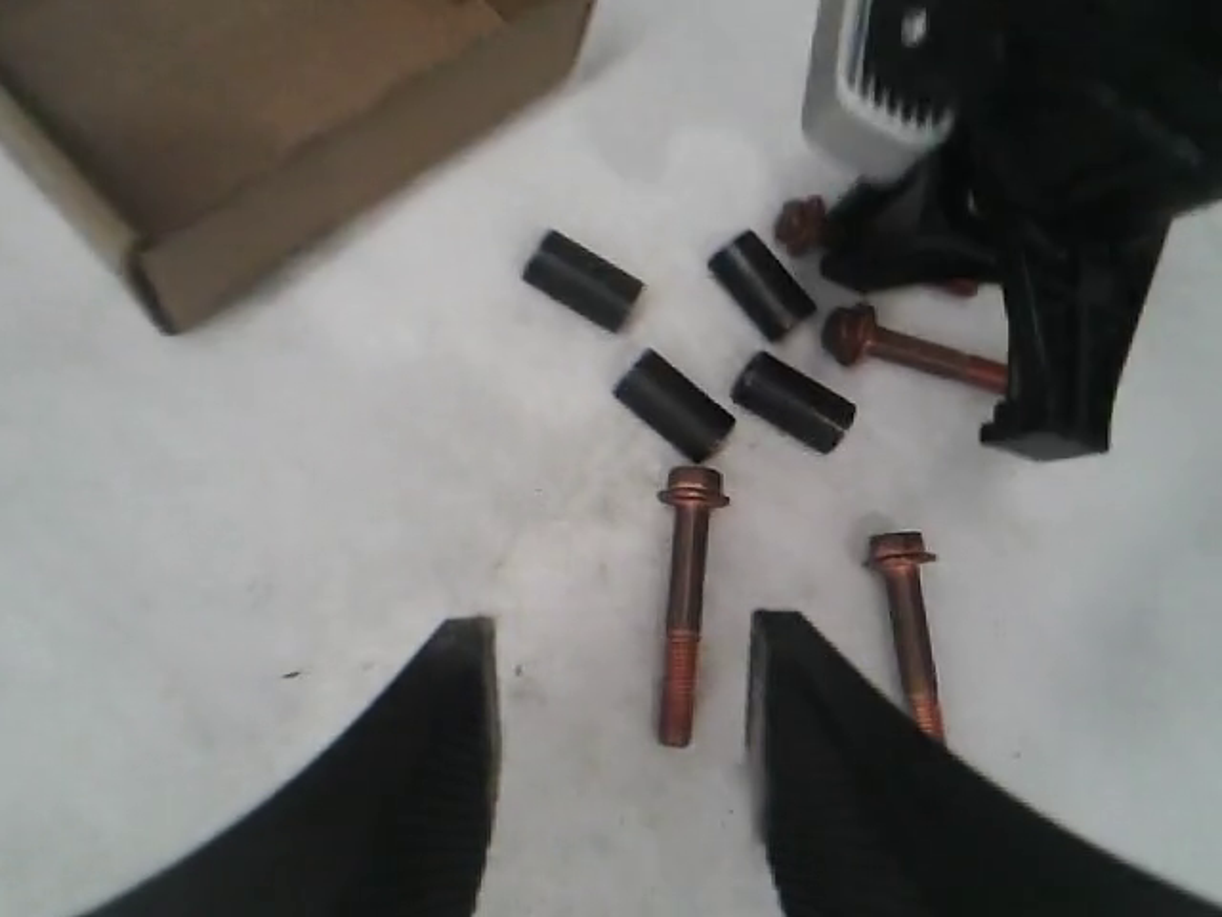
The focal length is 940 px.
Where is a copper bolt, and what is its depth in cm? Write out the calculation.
Location: (694, 491)
Edge pixels: (694, 467), (694, 719)
Apparent size = 719 - 467 = 252 px
Actual size: about 6.3 cm
Depth = focal length * actual size / apparent size = 940 * 6.3 / 252 = 23.5 cm
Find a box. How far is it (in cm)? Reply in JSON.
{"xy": [205, 134], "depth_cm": 24.9}
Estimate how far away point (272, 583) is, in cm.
22.2
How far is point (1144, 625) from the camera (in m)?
0.265
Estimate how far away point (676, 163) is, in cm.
27.8
